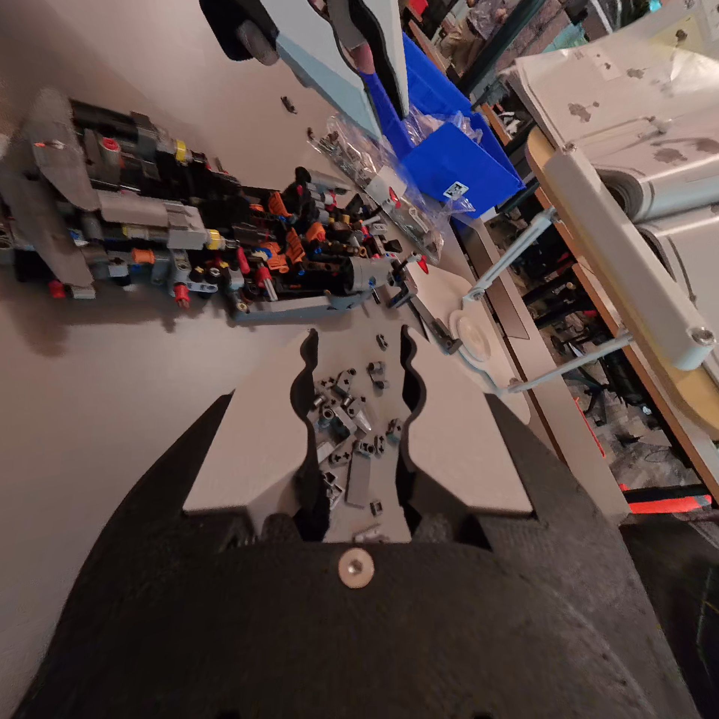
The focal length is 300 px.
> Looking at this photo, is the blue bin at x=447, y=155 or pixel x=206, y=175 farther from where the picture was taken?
The blue bin at x=447, y=155
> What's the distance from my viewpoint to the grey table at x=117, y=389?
Roughly 5.7 inches
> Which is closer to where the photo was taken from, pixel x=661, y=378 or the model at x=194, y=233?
The model at x=194, y=233
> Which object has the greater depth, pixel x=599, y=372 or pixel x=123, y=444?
Pixel x=599, y=372
